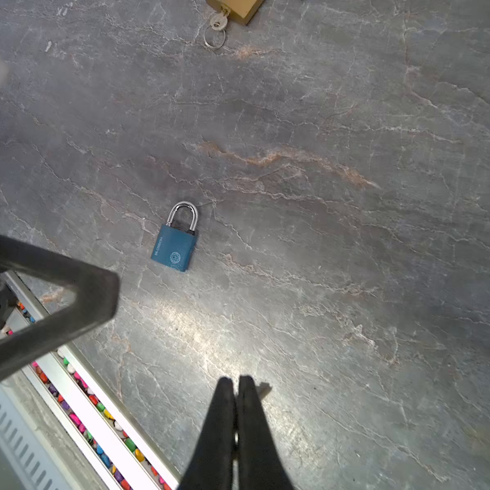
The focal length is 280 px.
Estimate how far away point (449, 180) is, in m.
0.22
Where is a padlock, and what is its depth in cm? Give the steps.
Location: (176, 242)
Edges: (167, 265), (189, 202)
Apparent size = √((189 − 167)² + (265 − 202)²) = 67 px
True size ≈ 6.3 cm
Depth = focal length × true size ÷ apparent size = 280 × 6.3 ÷ 67 = 26.3 cm
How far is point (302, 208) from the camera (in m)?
0.25
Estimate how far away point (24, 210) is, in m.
0.34
